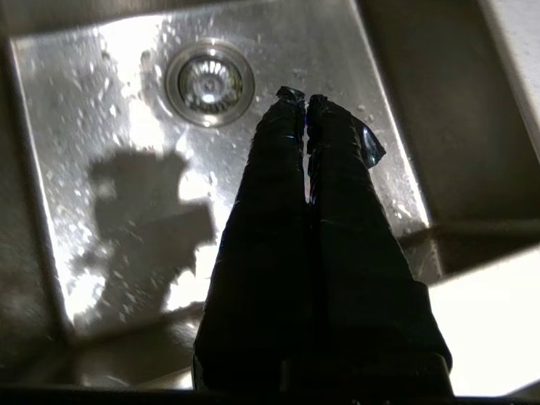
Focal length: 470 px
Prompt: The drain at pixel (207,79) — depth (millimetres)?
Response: Approx. 626 mm.

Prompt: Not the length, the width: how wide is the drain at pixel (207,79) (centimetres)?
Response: Approx. 11.4 cm.

